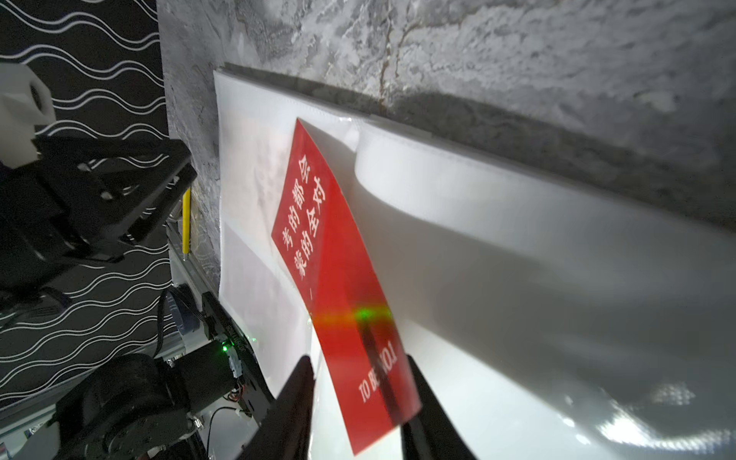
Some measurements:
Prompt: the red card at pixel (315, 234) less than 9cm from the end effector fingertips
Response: yes

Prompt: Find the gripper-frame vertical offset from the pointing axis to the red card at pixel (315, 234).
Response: 2.2cm up

